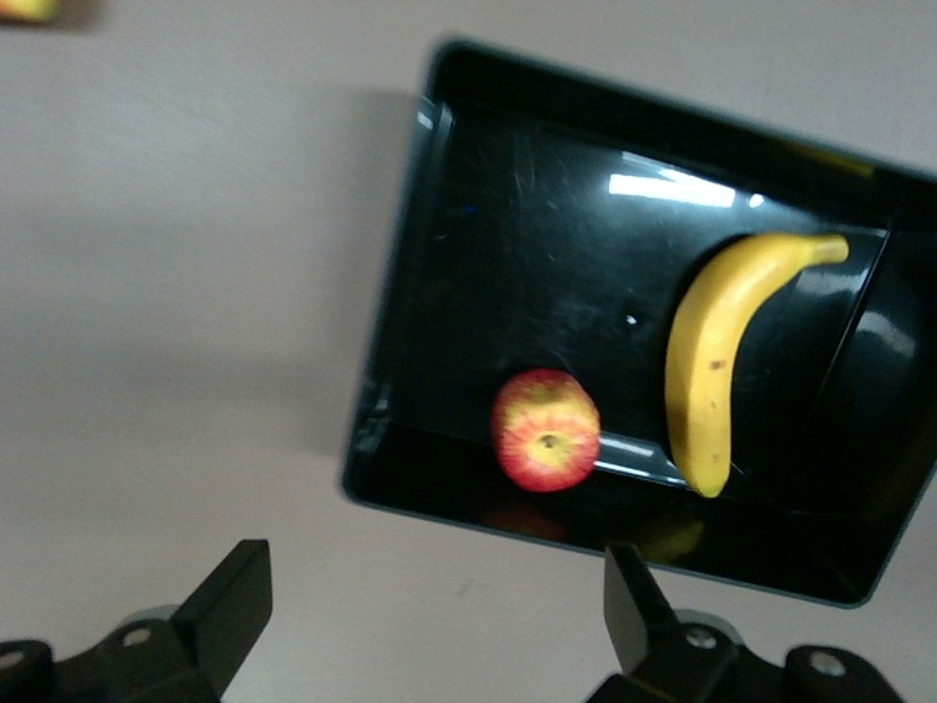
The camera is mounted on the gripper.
A speaker who always confuses left and right asks for 'the left one' of the small round red-and-yellow streaked apple seen at [545, 416] and the curved yellow banana seen at [753, 267] in this picture. Which do they actually want, the small round red-and-yellow streaked apple seen at [545, 416] or the curved yellow banana seen at [753, 267]?
(A) the curved yellow banana
(B) the small round red-and-yellow streaked apple
A

From the camera's view, if the gripper moved a little leftward, would the space between it and the curved yellow banana seen at [753, 267] get larger or smaller?
(A) smaller
(B) larger
B

